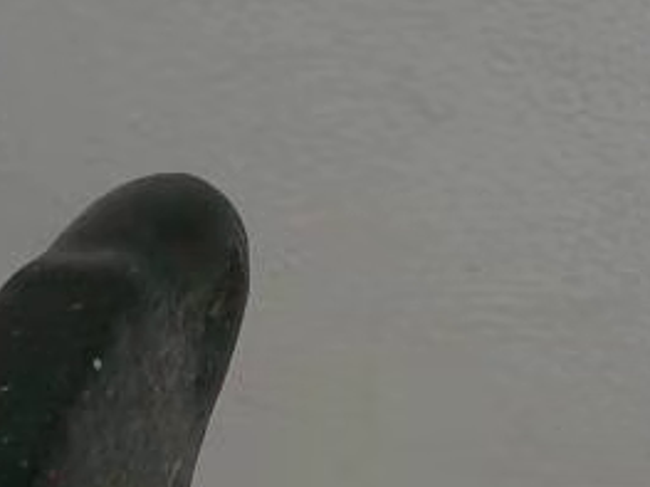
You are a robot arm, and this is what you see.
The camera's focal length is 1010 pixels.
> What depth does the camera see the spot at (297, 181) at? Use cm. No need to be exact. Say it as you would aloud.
thirty centimetres
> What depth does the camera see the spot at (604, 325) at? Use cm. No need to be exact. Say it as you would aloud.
thirty centimetres
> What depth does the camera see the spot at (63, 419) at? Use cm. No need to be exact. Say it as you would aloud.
seven centimetres
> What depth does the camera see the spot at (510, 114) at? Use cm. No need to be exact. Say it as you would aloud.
twenty-seven centimetres
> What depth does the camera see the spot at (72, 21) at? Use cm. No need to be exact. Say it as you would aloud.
twenty-nine centimetres
